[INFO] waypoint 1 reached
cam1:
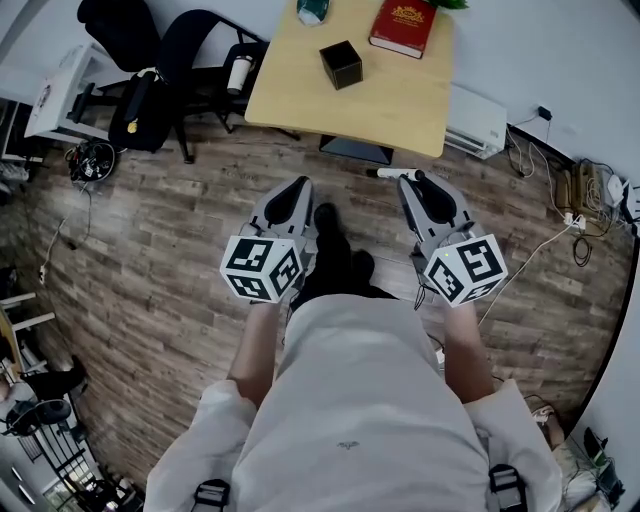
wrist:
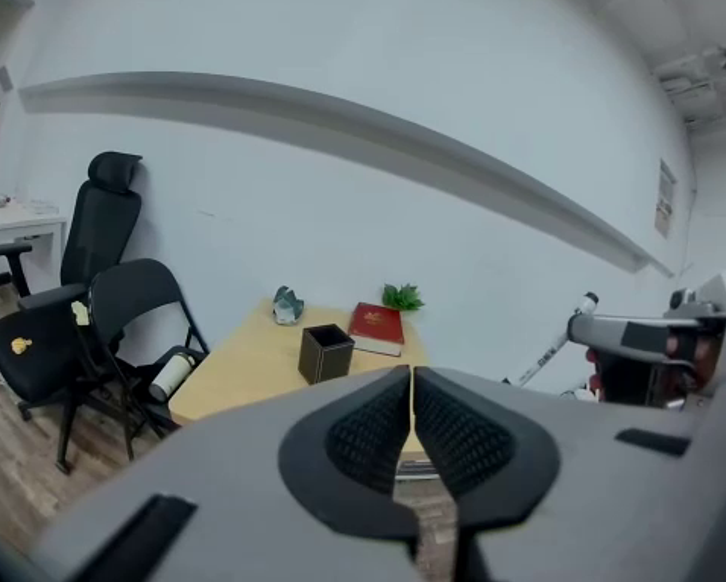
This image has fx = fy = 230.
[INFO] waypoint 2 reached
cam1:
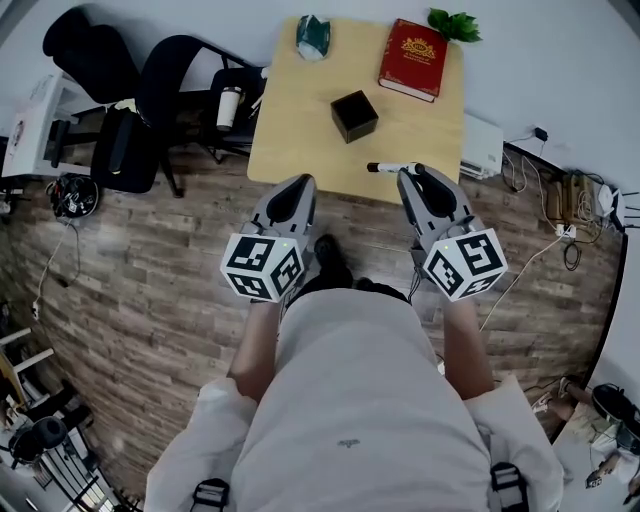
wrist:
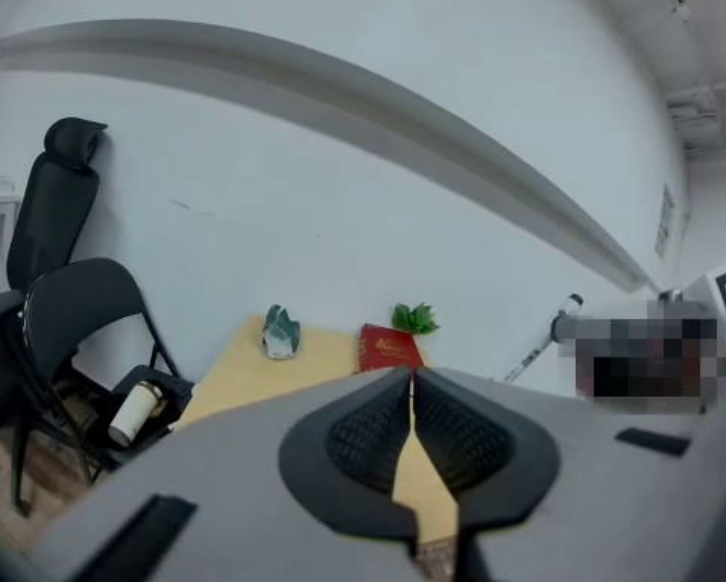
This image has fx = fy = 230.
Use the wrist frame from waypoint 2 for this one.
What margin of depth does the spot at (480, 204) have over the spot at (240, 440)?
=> The spot at (480, 204) sits 26.3 inches further back.
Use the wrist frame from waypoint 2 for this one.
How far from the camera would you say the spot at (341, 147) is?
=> Around 24.5 inches.
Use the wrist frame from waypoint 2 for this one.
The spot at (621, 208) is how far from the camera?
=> I'd say 26.1 inches.
